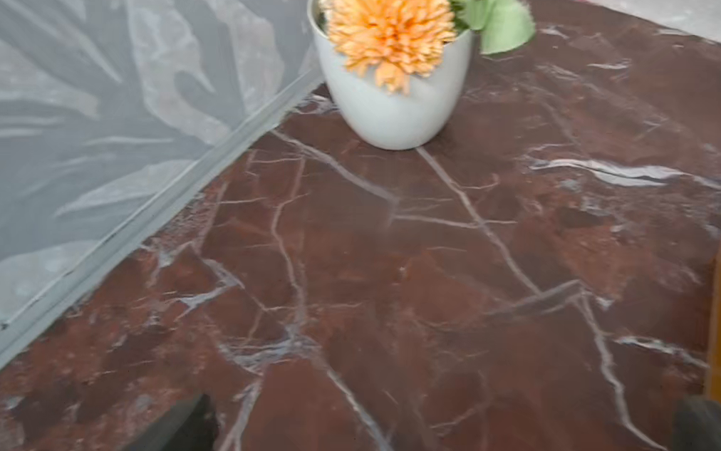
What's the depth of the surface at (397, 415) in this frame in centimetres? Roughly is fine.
23
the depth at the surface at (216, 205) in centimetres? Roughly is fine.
31
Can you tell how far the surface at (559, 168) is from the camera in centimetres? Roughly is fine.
30
